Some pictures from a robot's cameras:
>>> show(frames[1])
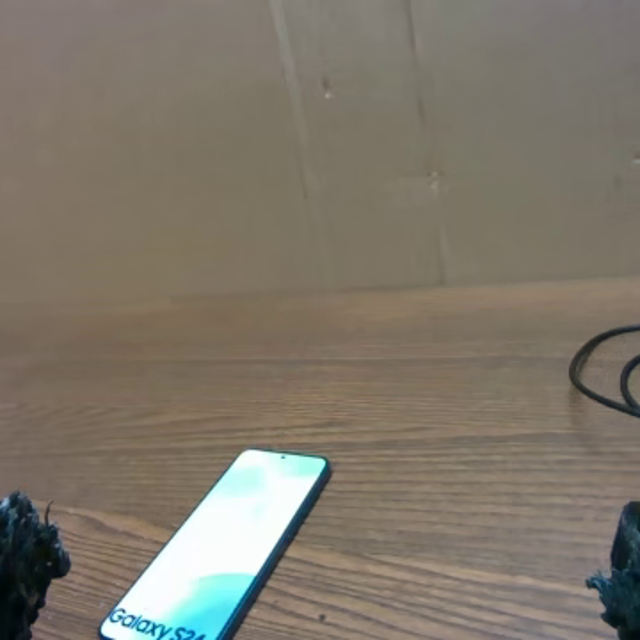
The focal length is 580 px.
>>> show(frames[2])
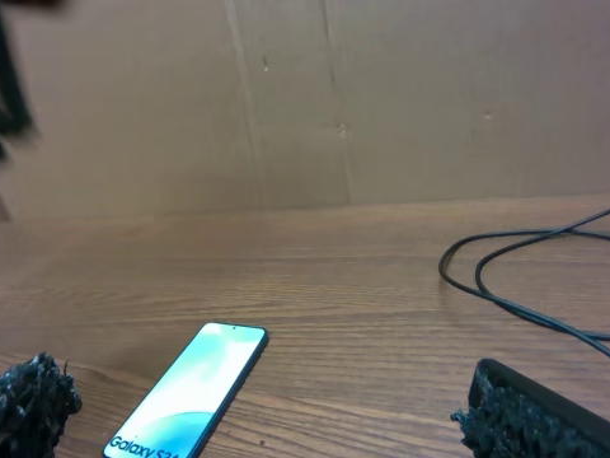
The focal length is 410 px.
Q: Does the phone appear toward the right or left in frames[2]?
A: left
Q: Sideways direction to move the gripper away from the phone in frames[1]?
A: right
